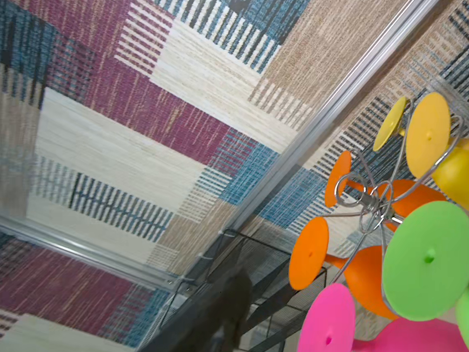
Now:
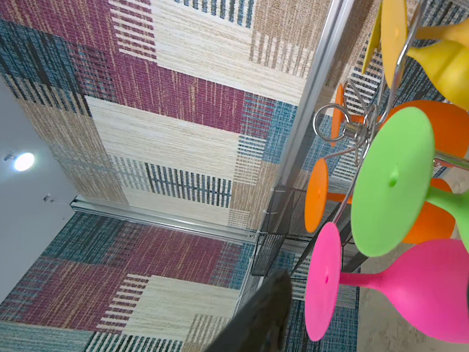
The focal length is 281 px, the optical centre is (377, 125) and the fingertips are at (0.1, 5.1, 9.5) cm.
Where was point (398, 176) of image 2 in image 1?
[435, 254]
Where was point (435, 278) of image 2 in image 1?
out of view
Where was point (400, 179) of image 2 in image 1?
[438, 258]
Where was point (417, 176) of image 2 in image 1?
[458, 262]
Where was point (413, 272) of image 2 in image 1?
[403, 347]
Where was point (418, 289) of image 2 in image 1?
out of view
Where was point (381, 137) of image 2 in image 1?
[416, 218]
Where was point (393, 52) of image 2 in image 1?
[422, 148]
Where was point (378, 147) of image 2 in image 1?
[413, 225]
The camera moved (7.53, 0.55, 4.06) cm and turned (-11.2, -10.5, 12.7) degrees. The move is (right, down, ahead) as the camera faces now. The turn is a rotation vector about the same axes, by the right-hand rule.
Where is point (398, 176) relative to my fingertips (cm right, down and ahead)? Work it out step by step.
Same point in image 1: (435, 254)
Lens distortion: small
With the camera's turn undone = (435, 254) rotated by (11.2, 10.5, -12.7) degrees = (507, 177)
Parallax in x = 507 - 398 = 109 px
Pixels from centre = 507 - 377 = 130 px
Depth = (focal length * move right - pixels from centre * move ahead) / parallax = (281 * 7.53 - 130 * 4.06) / 109 = (2115.93 - 527.8) / 109 = 1588.13 / 109 = 14.6 cm
Right of the camera ≈ 1.1 cm
Down from the camera ≈ 2.5 cm
From the fingertips = (right, down, depth) - fingertips = (1.1, 2.5, 14.6) - (0.1, 5.1, 9.5) = (1.0, -2.6, 5.1) cm
Between the fingers? no
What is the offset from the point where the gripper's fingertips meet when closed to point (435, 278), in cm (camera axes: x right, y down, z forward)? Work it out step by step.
Same point in image 1: out of view, so can't triangulate
Depth by eye ≈ 22.8 cm
Right of the camera ≈ 4.8 cm
Down from the camera ≈ 11.6 cm
From the fingertips = (right, down, depth) - fingertips = (4.8, 11.6, 22.8) - (0.1, 5.1, 9.5) = (4.7, 6.5, 13.3) cm
Between the fingers? no
